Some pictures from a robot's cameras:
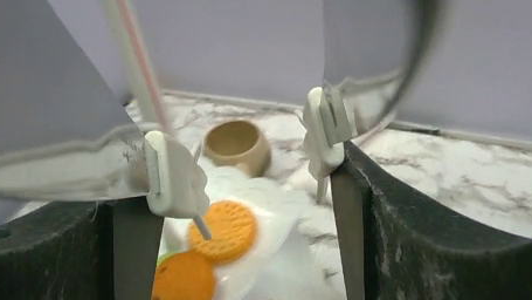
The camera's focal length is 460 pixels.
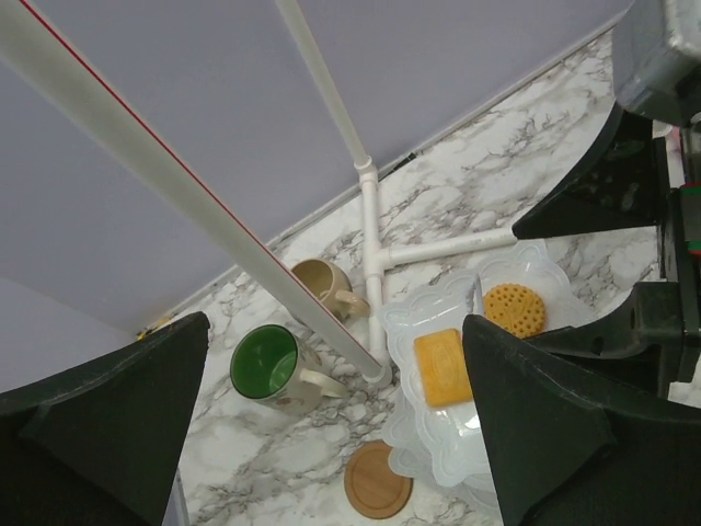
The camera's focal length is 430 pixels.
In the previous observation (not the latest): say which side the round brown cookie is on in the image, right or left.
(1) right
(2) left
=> (2)
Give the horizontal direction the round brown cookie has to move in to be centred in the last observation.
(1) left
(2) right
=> (1)
